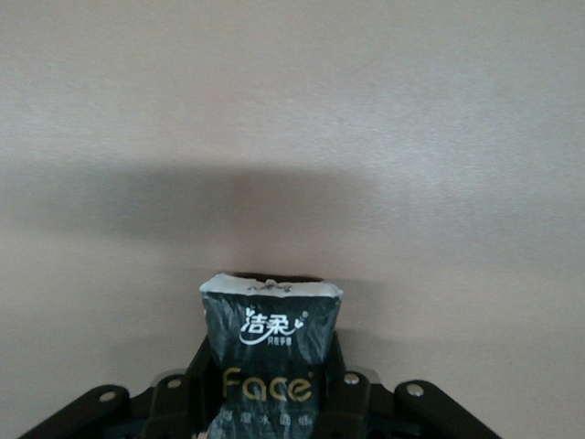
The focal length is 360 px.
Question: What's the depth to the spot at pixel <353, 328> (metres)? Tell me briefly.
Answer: Roughly 0.153 m.

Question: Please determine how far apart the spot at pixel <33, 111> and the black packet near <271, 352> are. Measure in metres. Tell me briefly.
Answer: 0.138 m or so.

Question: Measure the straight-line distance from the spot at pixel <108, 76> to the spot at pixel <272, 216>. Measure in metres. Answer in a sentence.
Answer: They're about 0.088 m apart.

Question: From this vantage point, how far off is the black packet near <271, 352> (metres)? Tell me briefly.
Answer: Roughly 0.124 m from the viewpoint.

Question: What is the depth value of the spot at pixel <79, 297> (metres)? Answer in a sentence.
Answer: The depth is 0.155 m.

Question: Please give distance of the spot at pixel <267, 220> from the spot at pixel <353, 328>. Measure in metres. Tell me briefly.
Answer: About 0.060 m.

